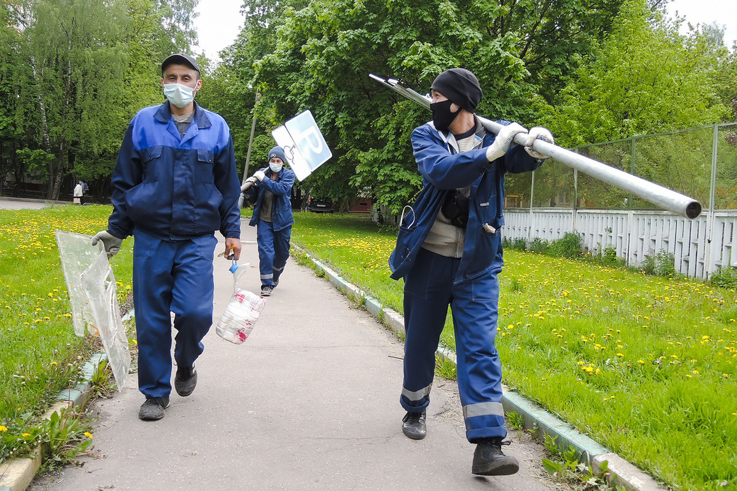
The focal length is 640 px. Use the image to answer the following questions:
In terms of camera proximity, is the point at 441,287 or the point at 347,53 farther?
the point at 347,53

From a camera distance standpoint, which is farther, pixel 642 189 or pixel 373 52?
pixel 373 52

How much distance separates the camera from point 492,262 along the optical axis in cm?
347

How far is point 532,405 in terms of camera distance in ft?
13.8

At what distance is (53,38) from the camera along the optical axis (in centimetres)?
3816

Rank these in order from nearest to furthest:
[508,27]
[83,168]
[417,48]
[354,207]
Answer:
1. [417,48]
2. [508,27]
3. [83,168]
4. [354,207]

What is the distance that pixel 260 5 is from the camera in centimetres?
3688

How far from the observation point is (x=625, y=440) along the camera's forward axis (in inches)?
135

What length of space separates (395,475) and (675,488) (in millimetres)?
1345

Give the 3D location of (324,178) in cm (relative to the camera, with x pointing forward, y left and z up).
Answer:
(2430, 168, 255)

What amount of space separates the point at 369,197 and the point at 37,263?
15.1 meters

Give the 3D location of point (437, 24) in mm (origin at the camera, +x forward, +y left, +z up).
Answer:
(19609, -2132, 6814)

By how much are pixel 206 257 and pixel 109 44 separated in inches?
1627

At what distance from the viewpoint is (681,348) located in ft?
17.5

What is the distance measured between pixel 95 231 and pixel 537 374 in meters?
13.7

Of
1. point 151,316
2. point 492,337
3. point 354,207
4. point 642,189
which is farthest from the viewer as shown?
point 354,207

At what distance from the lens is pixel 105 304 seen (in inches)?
158

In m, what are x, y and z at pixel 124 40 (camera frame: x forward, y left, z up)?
(43.75, 16.81, 14.10)

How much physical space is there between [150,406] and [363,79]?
19.1 meters

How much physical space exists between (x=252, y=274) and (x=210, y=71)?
137ft

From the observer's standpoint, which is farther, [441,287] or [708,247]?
[708,247]

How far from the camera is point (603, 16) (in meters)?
22.4

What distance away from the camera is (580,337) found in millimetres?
5688
